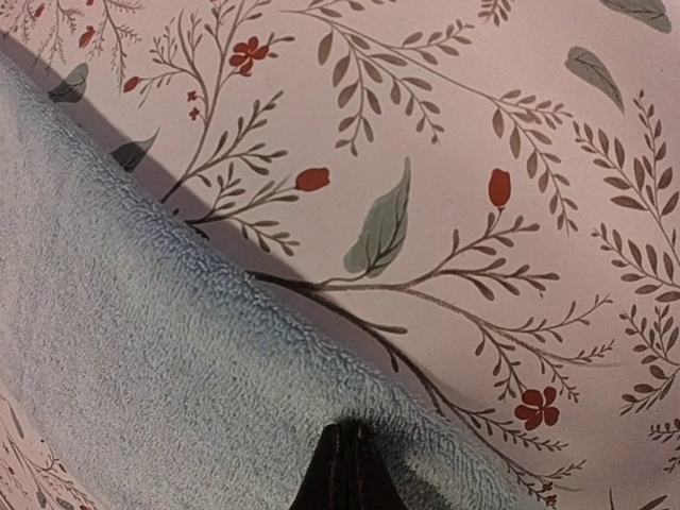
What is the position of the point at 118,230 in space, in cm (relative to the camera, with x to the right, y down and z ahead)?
(-7.6, -0.8, 10.7)

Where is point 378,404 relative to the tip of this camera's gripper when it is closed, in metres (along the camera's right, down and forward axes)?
(0.009, -0.011, 0.000)

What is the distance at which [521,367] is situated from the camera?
3.47 inches

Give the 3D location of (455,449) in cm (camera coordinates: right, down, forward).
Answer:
(3.2, 5.6, 9.0)

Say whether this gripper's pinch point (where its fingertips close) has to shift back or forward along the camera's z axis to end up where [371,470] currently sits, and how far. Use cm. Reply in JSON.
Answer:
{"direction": "back", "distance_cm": 2.6}

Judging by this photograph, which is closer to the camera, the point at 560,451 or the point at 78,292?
the point at 560,451

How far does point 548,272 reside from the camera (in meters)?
0.086

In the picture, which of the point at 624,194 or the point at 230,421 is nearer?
the point at 624,194

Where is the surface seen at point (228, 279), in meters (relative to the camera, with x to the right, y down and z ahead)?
(-0.033, 0.008, 0.101)

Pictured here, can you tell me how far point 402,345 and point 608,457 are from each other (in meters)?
0.082

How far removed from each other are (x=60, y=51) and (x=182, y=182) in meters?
0.119

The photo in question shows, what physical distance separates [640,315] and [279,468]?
12.0cm

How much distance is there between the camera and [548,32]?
0.081m

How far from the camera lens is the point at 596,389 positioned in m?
0.083

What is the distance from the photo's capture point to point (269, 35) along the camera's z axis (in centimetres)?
9.9

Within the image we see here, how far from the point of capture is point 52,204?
112 mm

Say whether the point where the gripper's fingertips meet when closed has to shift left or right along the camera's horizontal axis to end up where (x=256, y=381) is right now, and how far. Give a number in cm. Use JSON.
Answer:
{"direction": "left", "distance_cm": 2.6}

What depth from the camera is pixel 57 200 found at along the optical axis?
11.1 centimetres

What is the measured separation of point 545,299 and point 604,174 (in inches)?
1.52

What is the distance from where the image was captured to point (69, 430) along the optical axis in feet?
0.396

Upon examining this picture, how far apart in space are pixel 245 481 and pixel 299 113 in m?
0.119

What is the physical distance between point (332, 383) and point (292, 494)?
1.78 inches

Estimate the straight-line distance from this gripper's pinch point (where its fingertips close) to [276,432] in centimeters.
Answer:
2.2

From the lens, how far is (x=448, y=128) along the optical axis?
8.9 centimetres
